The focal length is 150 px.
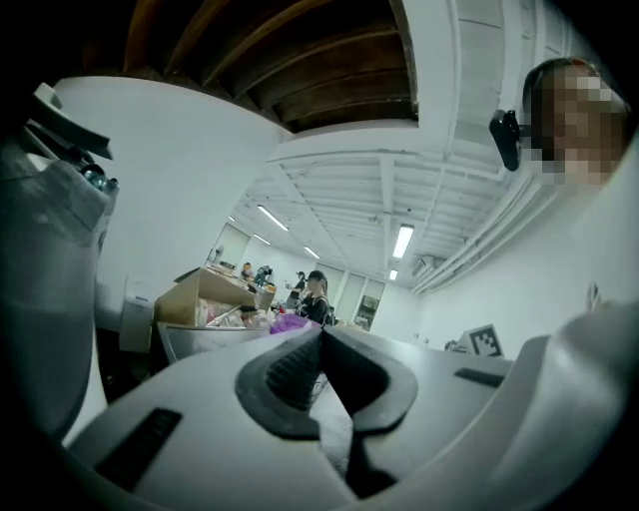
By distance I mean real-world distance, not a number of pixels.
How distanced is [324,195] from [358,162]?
0.975 m

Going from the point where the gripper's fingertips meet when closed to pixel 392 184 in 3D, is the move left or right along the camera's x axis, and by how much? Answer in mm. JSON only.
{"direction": "right", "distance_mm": 843}

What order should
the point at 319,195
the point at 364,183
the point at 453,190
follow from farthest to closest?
the point at 319,195 > the point at 364,183 > the point at 453,190

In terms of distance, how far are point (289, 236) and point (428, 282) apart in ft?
13.332

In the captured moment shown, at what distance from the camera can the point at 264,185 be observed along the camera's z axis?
2802 mm

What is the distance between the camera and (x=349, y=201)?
2.412m

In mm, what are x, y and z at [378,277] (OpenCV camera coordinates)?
(1810, 785, 4496)

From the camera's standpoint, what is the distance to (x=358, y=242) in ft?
12.021

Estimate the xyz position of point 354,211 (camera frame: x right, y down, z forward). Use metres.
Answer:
(0.592, -0.726, 2.533)

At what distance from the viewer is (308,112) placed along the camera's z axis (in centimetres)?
102.2

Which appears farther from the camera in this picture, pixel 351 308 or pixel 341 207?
pixel 351 308

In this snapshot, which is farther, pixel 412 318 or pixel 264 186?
pixel 412 318

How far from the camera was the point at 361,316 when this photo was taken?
4.268m

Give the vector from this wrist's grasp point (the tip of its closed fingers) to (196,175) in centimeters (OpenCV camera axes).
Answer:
(-91.8, -62.3, 73.6)

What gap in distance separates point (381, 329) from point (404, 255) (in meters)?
2.449

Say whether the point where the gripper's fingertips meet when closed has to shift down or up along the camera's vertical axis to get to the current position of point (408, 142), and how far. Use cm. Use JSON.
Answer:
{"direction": "up", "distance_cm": 93.1}

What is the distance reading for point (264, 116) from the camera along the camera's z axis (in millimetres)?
1031

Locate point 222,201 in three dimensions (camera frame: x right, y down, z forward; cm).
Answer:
(-84.8, -44.6, 113.0)

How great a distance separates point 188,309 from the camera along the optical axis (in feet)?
1.702

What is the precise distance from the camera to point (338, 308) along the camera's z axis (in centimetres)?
450.3

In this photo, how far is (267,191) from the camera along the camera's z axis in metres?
2.993

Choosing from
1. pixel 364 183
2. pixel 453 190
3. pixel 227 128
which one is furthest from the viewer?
pixel 364 183

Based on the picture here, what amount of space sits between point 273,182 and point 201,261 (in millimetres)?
2034

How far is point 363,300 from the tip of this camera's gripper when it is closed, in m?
4.708

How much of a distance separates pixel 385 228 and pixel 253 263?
423.8cm

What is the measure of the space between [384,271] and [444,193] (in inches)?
123.57

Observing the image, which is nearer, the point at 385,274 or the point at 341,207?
the point at 341,207
